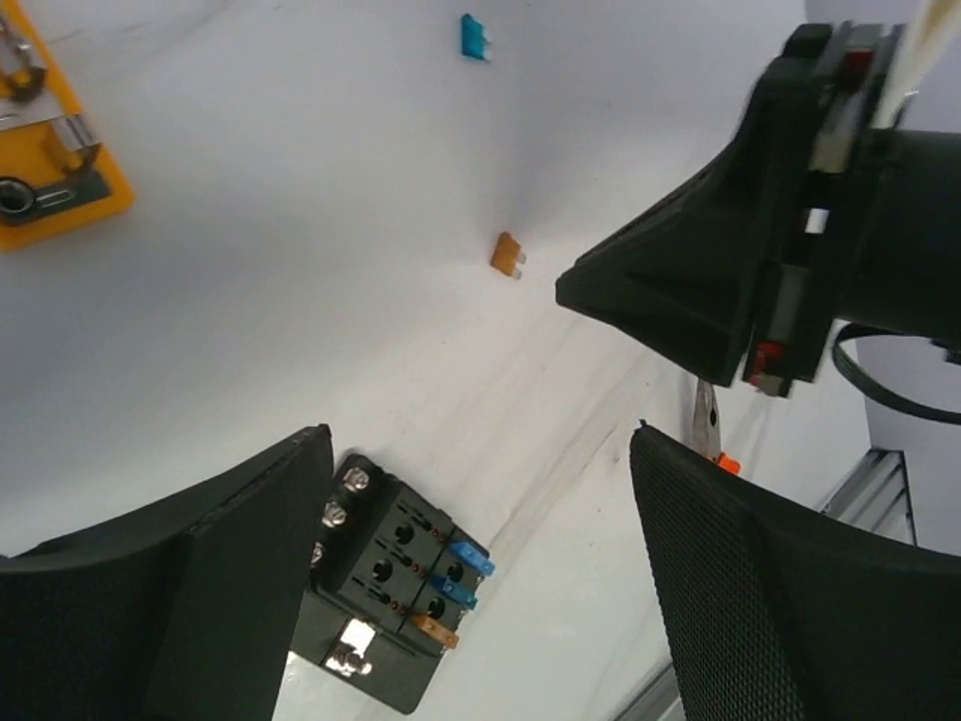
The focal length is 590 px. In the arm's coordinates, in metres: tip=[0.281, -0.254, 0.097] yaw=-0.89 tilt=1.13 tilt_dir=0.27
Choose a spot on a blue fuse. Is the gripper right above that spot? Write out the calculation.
Blue fuse: at (461, 549)
Where the gripper would land: (312, 429)
Error right in the image ≈ 0.050 m
Error up in the image ≈ -0.045 m
Image right, in the arm's axes = (cos(yaw), sin(yaw)) = (cos(-0.89), sin(-0.89)) = (0.629, -0.777)
Image up, in the arm's axes = (-sin(yaw), cos(yaw)) = (0.777, 0.629)
Move = error right × image right + error up × image up = 0.050 × (0.629, -0.777) + (-0.045) × (0.777, 0.629) = (-0.004, -0.067) m
New position = tip + move = (0.281, -0.254) + (-0.004, -0.067) = (0.277, -0.321) m
Distance to move = √((-0.004)² + (-0.067)²) = 0.067 m
Lined up (within 0.02 m)? 0.067 ≥ 0.02, so no
